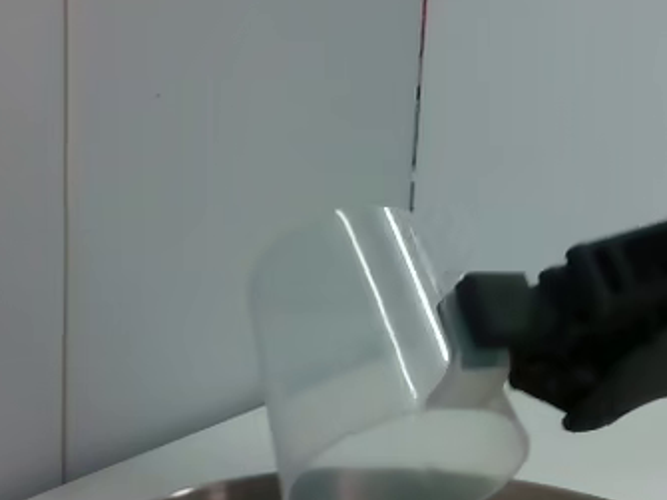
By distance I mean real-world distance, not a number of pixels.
- range the spot at (253,2) to the spot at (76,90): 166mm
- range the spot at (72,469) to the spot at (381,0): 418mm
- range the spot at (152,80) to the spot at (510,190): 352mm
- range to the spot at (381,0): 897mm
- camera proximity the spot at (510,190) vs the spot at (253,2): the spot at (253,2)
- viewer distance to the spot at (72,469): 676mm
- the spot at (76,90) camera distance: 638mm
